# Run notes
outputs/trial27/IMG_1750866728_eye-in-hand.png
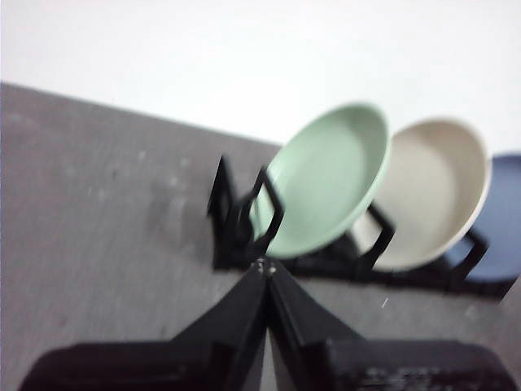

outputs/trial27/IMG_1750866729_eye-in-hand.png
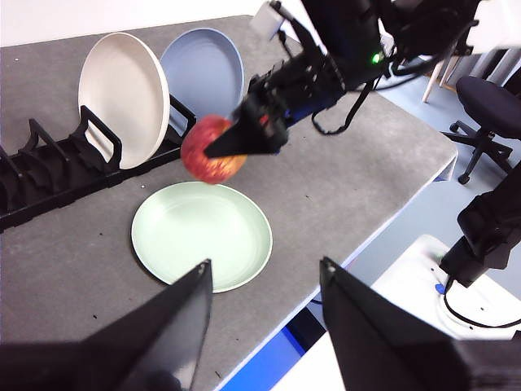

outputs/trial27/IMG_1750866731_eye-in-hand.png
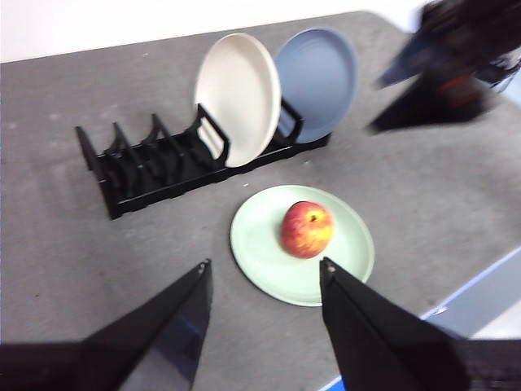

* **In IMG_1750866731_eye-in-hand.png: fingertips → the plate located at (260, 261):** 382 mm
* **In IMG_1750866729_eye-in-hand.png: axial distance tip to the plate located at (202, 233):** 384 mm
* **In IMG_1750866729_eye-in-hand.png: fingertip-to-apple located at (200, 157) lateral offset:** 79 mm to the left
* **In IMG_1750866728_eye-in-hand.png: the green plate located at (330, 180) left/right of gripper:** right
